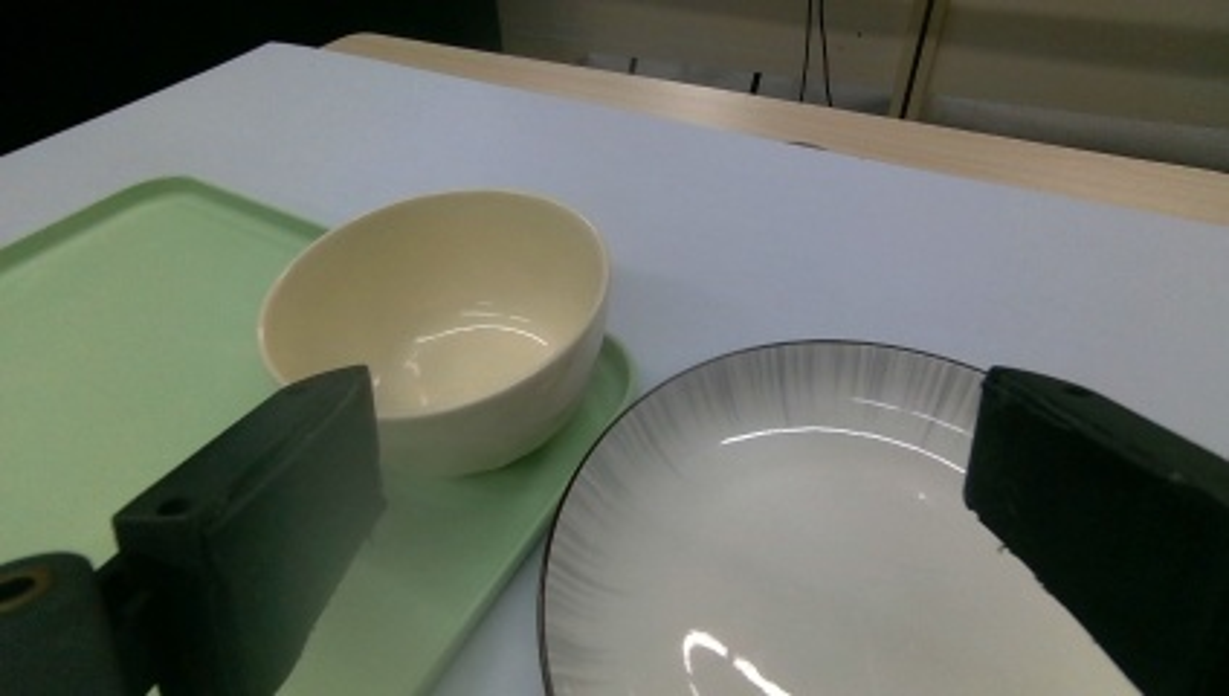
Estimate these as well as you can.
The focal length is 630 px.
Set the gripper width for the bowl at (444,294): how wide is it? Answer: 11.2 centimeters
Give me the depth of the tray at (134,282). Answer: 34.0 centimeters
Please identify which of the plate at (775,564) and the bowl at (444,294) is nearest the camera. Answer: The plate
